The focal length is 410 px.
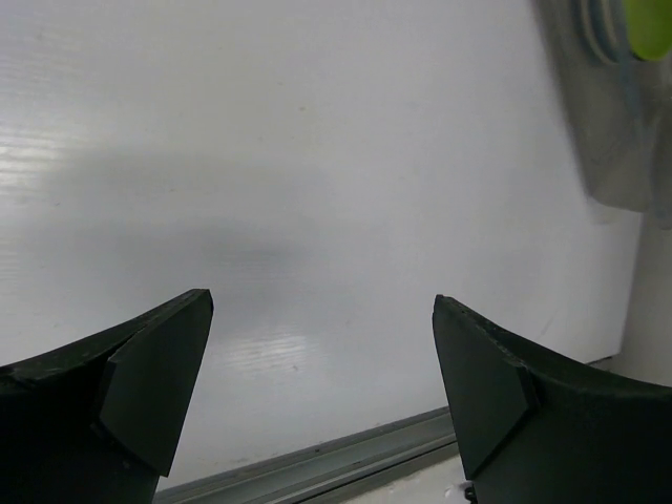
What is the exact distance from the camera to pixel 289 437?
34.3 cm

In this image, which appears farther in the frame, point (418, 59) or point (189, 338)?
point (418, 59)

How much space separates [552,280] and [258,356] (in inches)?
15.40

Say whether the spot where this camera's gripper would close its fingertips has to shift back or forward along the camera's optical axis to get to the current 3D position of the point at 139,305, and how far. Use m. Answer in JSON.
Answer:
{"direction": "forward", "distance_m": 0.114}

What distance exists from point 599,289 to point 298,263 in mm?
485

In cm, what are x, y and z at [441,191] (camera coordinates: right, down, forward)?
(10.0, -6.1, 39.0)

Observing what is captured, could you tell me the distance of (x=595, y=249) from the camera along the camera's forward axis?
0.564 m

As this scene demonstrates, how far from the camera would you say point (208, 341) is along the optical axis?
11.50 inches

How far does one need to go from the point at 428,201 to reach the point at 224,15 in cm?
22.5

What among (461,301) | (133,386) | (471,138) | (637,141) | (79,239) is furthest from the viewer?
(637,141)

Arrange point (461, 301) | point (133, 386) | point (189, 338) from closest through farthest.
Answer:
point (133, 386) < point (189, 338) < point (461, 301)

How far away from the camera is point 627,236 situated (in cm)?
60.7

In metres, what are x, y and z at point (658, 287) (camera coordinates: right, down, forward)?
(0.510, 0.049, 0.644)

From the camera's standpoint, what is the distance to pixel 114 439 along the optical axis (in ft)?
0.286

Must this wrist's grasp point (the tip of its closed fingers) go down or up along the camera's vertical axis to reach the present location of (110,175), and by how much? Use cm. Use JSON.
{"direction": "up", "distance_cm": 6.4}

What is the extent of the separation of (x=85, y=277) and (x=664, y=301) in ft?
2.551

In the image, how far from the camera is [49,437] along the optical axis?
0.067 m

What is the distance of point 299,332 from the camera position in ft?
1.087

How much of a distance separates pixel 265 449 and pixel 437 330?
248 millimetres

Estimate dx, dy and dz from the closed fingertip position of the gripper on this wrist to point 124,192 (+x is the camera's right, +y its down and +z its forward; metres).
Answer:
(-0.123, -0.055, 0.100)

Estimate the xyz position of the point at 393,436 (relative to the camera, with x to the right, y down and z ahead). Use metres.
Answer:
(0.057, 0.180, 0.409)

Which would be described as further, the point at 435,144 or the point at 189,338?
the point at 435,144

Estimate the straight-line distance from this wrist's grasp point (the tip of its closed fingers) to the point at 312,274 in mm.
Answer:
180

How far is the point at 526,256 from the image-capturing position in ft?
1.571

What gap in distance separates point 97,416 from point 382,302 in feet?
1.004

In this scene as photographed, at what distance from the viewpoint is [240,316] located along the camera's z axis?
0.992ft
